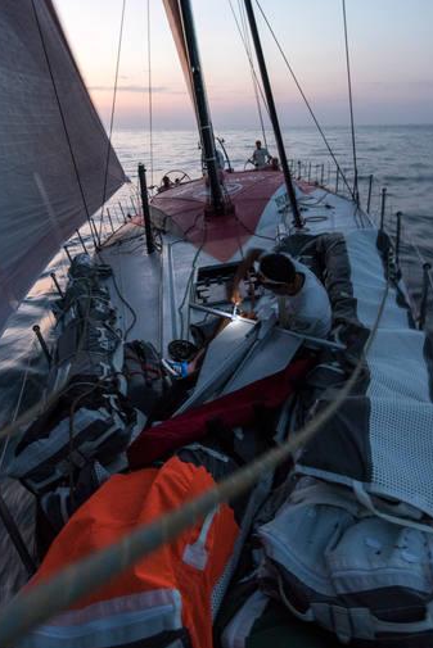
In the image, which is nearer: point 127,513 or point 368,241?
point 127,513

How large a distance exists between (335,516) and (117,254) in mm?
4372

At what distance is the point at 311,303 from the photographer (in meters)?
2.47

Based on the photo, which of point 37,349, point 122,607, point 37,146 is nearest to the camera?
point 122,607

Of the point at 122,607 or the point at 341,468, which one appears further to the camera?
the point at 341,468

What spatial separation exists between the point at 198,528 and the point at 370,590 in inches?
20.4

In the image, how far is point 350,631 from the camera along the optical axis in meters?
1.27

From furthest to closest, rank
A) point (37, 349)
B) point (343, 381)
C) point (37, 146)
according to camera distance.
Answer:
point (37, 349), point (37, 146), point (343, 381)

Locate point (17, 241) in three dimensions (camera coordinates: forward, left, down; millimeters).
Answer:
(2903, 1380, -574)

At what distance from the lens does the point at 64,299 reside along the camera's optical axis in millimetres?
3880

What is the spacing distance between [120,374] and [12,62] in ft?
8.12

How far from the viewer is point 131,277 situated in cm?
453

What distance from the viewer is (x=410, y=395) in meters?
1.96

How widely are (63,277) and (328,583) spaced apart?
7351 millimetres

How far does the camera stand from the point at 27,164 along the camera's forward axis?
10.4ft

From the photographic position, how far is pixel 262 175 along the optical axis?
7.32m

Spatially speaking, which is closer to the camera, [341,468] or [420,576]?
[420,576]

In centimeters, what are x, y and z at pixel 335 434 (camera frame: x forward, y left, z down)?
(159, -41, 38)

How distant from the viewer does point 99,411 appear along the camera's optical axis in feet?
6.62

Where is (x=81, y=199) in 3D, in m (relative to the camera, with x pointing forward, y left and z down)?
(4.44, 1.43, -1.32)

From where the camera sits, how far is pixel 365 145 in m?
29.4

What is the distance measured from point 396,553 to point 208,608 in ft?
1.82

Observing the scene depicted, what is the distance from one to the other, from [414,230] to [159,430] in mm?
9673
